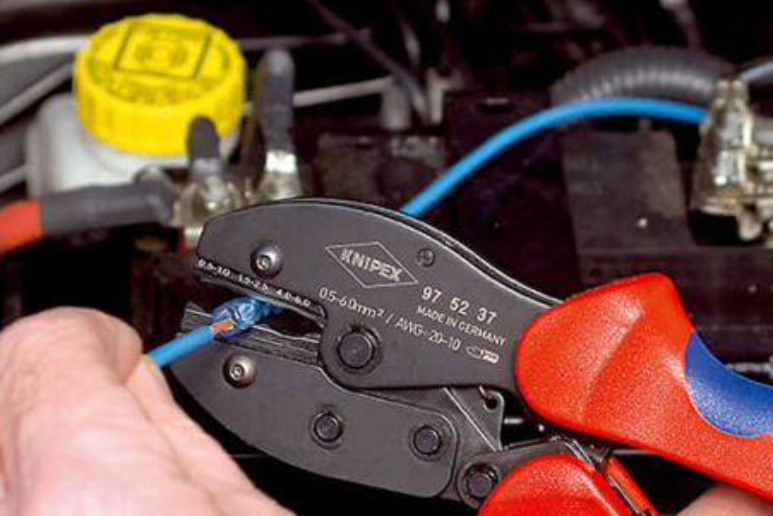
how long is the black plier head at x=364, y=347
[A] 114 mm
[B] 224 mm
A
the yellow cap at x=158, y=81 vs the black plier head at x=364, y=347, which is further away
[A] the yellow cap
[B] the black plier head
A
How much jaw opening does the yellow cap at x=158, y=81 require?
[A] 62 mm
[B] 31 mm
A
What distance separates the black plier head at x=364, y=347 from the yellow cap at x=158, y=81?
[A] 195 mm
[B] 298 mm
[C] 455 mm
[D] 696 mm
A
